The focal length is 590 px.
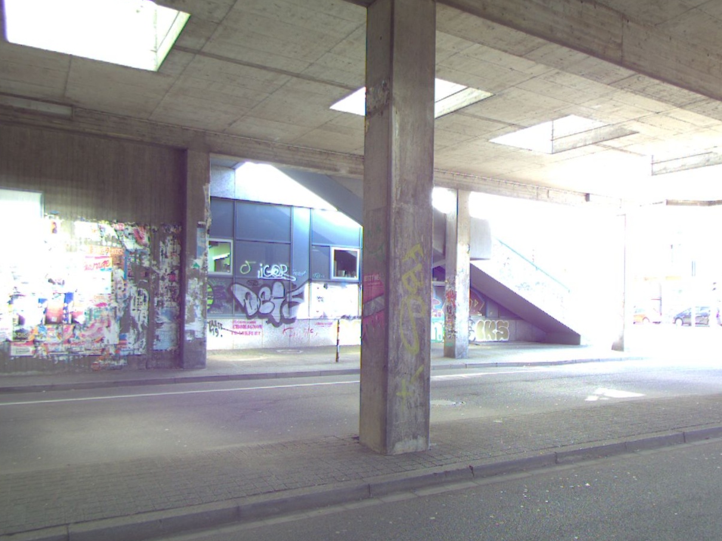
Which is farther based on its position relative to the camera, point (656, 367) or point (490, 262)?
point (490, 262)

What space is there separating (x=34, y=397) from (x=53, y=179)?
4.62 meters

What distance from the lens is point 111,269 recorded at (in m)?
11.9

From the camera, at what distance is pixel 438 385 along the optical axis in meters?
10.0

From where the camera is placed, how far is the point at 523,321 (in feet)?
72.0

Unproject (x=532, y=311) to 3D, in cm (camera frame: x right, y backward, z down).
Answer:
(617, -2074, 143)

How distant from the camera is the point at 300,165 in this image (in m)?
14.2

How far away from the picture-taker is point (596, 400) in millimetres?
7861

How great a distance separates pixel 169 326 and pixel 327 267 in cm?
644

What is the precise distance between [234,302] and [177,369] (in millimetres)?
5210

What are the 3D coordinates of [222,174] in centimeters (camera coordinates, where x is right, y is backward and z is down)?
(-379, -1650, -252)

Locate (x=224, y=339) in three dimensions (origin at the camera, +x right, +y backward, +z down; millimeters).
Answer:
(-3790, -16487, 1865)

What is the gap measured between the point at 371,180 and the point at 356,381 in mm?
1821

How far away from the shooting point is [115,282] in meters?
12.0

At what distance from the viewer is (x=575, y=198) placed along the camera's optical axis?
18.3 m

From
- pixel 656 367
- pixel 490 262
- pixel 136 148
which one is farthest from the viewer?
pixel 490 262

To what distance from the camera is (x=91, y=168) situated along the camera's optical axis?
11.8 m

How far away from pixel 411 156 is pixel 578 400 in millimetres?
5118

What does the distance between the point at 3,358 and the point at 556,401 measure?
9737 millimetres

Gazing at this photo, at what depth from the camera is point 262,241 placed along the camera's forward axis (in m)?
17.0

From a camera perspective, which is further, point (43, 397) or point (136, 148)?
point (136, 148)

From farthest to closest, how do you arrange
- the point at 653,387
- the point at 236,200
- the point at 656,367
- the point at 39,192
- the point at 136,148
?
the point at 236,200 > the point at 656,367 > the point at 136,148 > the point at 39,192 > the point at 653,387
